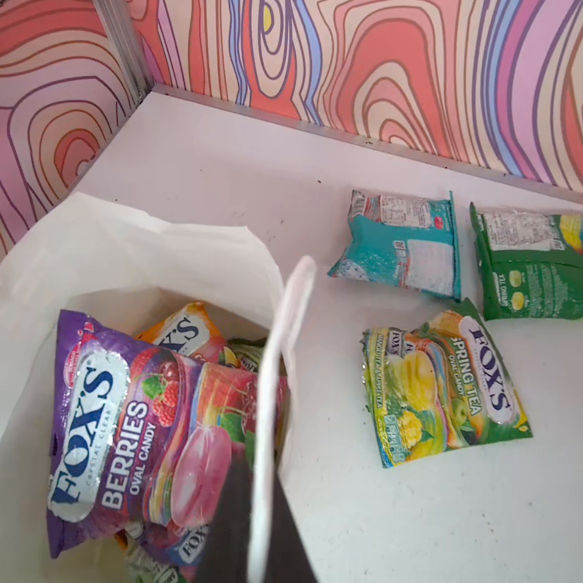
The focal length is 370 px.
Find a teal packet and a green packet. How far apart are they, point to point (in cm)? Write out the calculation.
Teal packet: pixel (400, 250), depth ≈ 43.0 cm
Green packet: pixel (554, 267), depth ≈ 40.0 cm
Gap in the image plane ≈ 15.6 cm
Depth gap = 43.0 - 40.0 = 3.0 cm
Distance = √(gap in the image plane² + depth gap²) = √(15.6² + 3.0²) = 15.9 cm
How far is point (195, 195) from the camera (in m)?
0.557
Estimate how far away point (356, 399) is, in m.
0.397
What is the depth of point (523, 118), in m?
0.472
